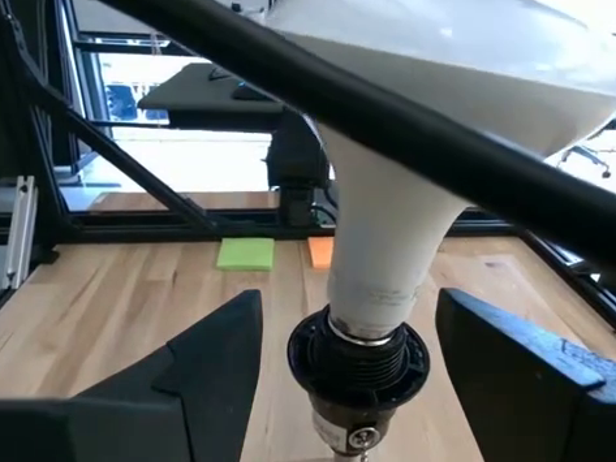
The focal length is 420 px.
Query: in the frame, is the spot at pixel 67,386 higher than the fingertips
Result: no
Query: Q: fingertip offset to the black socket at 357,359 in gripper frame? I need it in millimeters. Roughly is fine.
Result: 4 millimetres right, 32 millimetres down, 20 millimetres forward
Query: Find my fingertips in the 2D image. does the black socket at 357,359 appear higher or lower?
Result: lower
